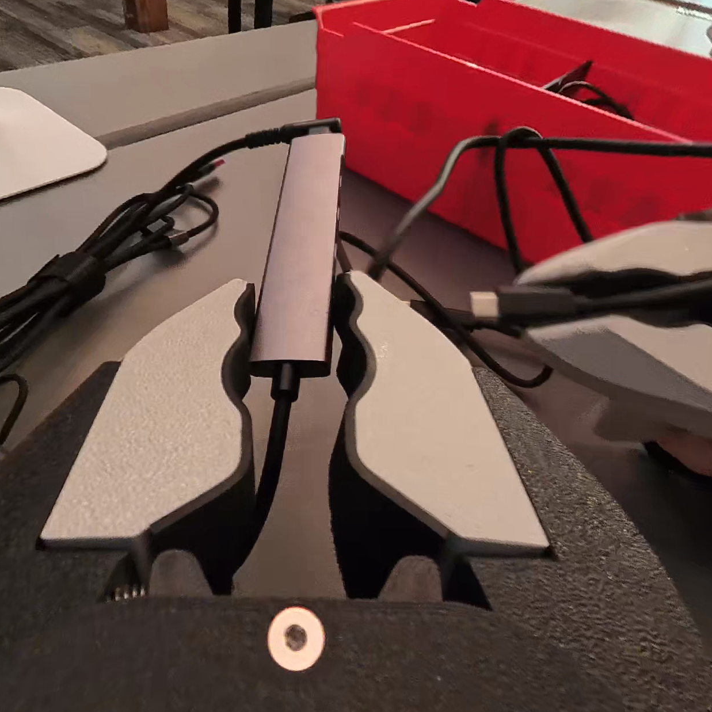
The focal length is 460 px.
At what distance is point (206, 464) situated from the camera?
73 millimetres

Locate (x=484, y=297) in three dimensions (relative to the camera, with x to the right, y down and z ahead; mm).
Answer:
(38, -19, 145)

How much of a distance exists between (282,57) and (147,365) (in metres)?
0.547

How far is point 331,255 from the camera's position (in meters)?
0.134

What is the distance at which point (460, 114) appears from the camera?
282 mm

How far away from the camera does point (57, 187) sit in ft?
0.911

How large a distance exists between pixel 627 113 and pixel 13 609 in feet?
1.590

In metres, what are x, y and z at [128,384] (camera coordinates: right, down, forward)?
(-0.043, 0.005, 0.084)

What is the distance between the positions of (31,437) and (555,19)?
491mm

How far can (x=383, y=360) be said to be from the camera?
0.097m

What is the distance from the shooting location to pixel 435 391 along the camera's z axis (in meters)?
0.092

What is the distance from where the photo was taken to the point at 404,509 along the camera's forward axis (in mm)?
70

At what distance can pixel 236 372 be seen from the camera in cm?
9.6

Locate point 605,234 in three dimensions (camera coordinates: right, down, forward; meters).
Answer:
(0.142, -0.072, 0.282)

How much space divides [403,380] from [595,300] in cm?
8.1

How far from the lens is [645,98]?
0.392 metres
